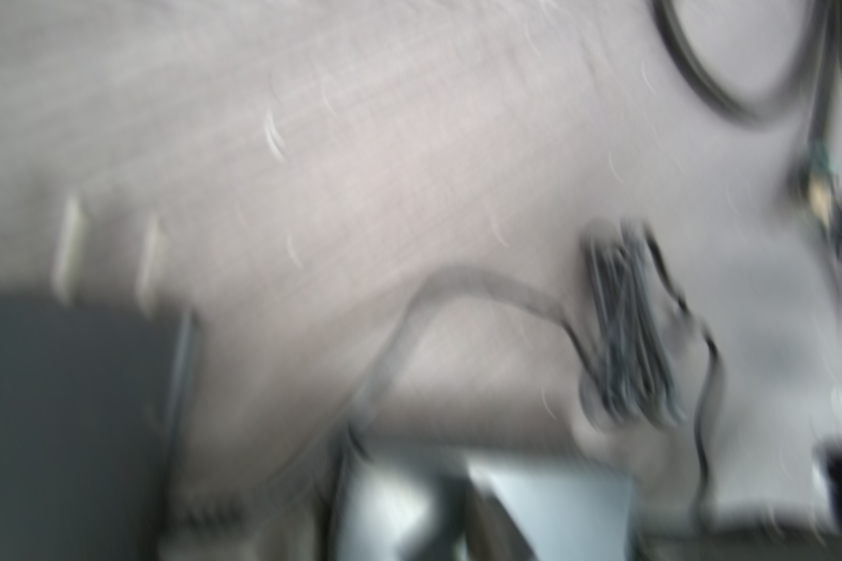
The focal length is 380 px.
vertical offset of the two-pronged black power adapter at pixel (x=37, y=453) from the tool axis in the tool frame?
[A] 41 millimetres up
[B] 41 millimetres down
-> A
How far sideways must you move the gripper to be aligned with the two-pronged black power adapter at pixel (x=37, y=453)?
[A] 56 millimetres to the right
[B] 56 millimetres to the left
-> B
